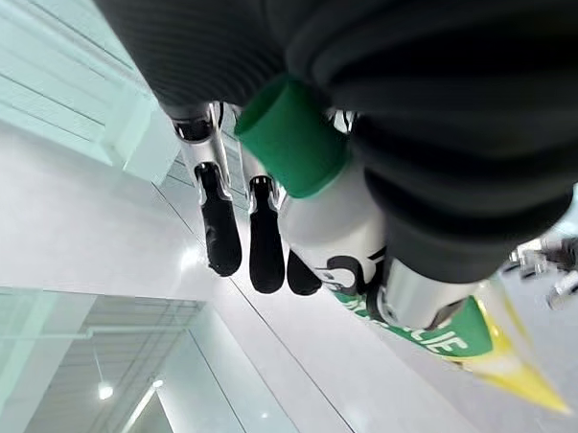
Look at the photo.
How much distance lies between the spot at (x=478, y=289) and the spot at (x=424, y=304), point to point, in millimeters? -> 33
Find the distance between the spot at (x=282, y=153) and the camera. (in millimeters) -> 77
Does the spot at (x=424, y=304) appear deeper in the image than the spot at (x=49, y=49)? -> no
